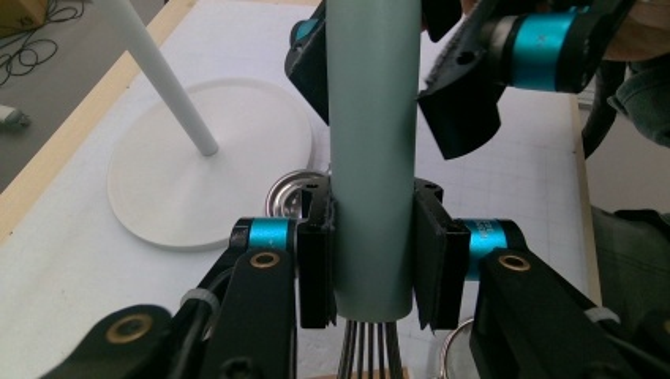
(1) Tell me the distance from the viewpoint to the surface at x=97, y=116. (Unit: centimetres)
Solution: The z-distance from the camera to the surface at x=97, y=116 is 41.2 cm.
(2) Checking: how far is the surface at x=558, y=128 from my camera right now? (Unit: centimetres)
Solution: From where the picture was taken, the surface at x=558, y=128 is about 33.3 cm away.
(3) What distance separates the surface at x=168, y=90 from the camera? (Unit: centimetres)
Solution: Along the camera's viewing axis, the surface at x=168, y=90 is 27.0 cm out.
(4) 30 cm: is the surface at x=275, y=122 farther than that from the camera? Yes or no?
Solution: yes
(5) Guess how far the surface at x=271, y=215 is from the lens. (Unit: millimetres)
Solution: Seen from the camera, the surface at x=271, y=215 lies at a depth of 293 mm.
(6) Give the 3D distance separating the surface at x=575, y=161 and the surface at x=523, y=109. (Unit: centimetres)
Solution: Measured point to point, the surface at x=575, y=161 and the surface at x=523, y=109 are 7.3 cm apart.
